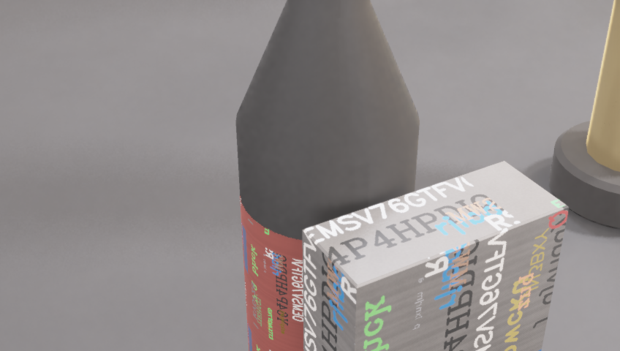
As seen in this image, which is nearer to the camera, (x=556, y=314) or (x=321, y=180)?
(x=321, y=180)

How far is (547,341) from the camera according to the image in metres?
0.518

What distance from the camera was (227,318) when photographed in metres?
0.536

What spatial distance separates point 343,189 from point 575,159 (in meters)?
0.330

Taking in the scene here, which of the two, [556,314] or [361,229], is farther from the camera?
[556,314]

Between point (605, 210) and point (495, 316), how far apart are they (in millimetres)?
281

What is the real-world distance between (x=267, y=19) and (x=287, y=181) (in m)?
0.597

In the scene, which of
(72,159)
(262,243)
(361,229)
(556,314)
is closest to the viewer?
(361,229)

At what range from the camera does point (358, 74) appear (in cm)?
33.0

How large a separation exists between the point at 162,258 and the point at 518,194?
301 millimetres

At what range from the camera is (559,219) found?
34.3 cm

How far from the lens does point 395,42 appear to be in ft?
2.839

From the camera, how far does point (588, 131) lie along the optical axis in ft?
2.140

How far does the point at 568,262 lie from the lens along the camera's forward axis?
1.900ft

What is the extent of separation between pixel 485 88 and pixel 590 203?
0.678 feet

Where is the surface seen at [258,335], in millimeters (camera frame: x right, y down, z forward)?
(-24, 73, 403)

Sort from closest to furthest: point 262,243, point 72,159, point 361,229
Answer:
point 361,229 → point 262,243 → point 72,159

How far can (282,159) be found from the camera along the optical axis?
33.7 centimetres

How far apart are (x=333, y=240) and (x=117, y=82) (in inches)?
20.39

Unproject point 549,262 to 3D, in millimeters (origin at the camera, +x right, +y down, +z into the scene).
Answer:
(96, 35, 354)

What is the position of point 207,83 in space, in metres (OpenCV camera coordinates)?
(-0.093, -0.083, 0.794)

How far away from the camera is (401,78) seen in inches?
13.86

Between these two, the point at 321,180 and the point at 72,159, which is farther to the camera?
the point at 72,159
